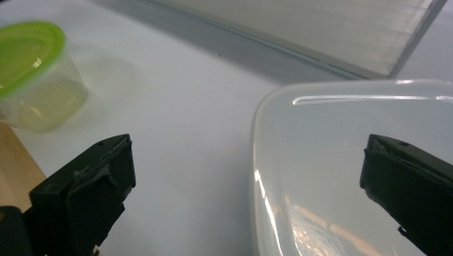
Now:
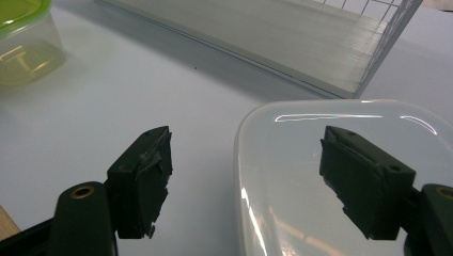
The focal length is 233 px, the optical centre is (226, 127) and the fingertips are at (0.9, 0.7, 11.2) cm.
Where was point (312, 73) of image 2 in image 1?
[341, 55]
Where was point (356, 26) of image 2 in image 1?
[395, 2]
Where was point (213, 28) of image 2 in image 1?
[238, 14]
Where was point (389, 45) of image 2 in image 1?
[429, 19]
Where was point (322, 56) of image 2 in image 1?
[353, 37]
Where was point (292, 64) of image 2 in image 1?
[319, 47]
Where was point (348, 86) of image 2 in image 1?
[382, 69]
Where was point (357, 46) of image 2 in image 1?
[395, 24]
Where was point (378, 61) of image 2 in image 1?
[416, 38]
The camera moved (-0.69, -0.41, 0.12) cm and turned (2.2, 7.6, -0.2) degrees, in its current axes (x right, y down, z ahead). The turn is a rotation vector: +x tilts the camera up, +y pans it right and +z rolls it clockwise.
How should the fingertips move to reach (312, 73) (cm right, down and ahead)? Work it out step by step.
Match in image 1: (341, 55)
Lens distortion: small
Corrected for the turn = (341, 55) rotated by (-2.2, -7.6, 0.2) degrees = (304, 69)
Parallax in x = 304 - 312 = -8 px, too small to triangulate
Depth: about 23.0 cm
Right of the camera = (x - centre x) * depth / focal length = (312 - 226) * 23.0 / 233 = 8.5 cm
Down from the camera = (y - centre y) * depth / focal length = (73 - 127) * 23.0 / 233 = -5.3 cm
Offset = (right, down, depth) - fingertips = (8.5, -5.3, 23.0) - (0.9, 0.7, 11.2) = (7.6, -6.0, 11.8) cm
Between the fingers? no
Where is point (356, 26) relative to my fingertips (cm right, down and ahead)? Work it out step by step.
Match in image 1: (395, 2)
Lens distortion: small
Corrected for the turn = (395, 2) rotated by (-2.2, -7.6, 0.2) degrees = (350, 23)
Parallax in x = 350 - 356 = -6 px, too small to triangulate
Depth: about 28.2 cm
Right of the camera: about 15.9 cm
Down from the camera: about -12.5 cm
Offset = (right, down, depth) - fingertips = (15.9, -12.5, 28.2) - (0.9, 0.7, 11.2) = (15.0, -13.2, 17.0) cm
Between the fingers? no
